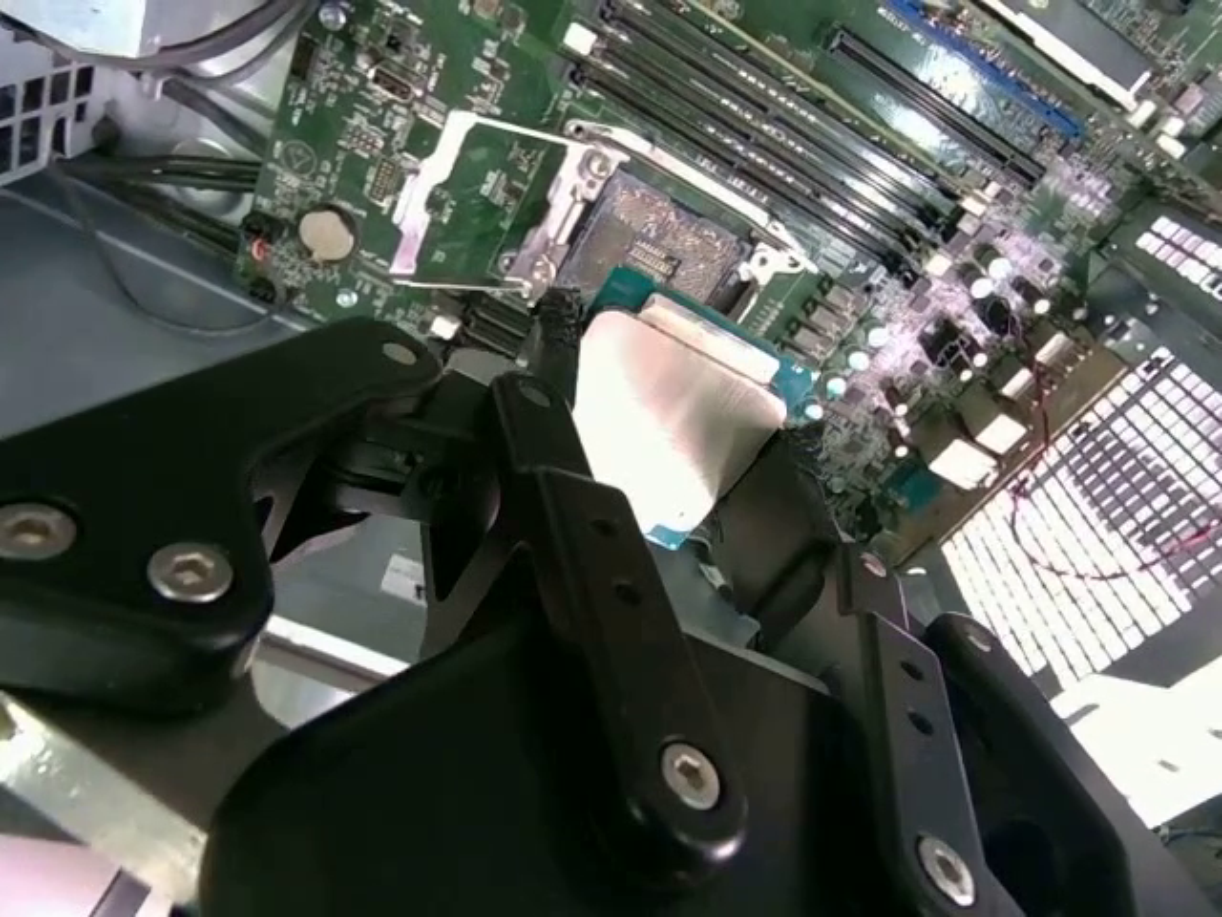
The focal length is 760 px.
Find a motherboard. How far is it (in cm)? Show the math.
Position in the image: (888, 186)
Edge pixels: (239, 268), (1091, 268)
Span in the image = 1091 − 239 = 852 px
Real span ≈ 33.2 cm
Depth = focal length × real span / span in the image = 760 × 33.2 / 852 = 29.6 cm
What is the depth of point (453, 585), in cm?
10.6
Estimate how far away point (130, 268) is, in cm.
28.1
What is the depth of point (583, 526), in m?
0.083
